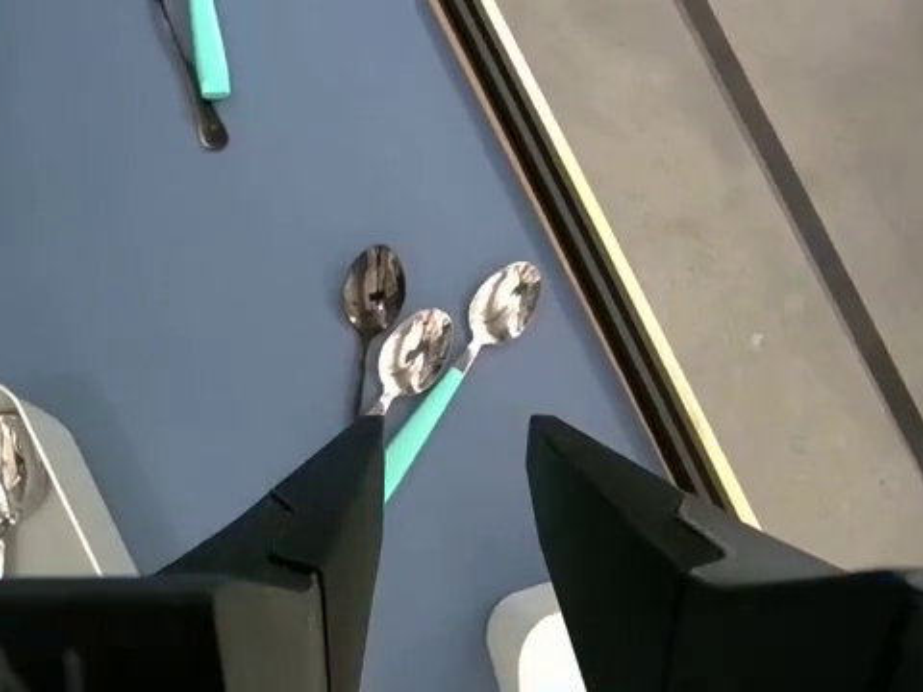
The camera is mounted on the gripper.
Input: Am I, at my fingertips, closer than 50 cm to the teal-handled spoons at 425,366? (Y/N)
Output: Y.
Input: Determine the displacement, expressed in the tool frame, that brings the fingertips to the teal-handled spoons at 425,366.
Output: 0.2 cm left / 9.2 cm down / 26.2 cm forward.
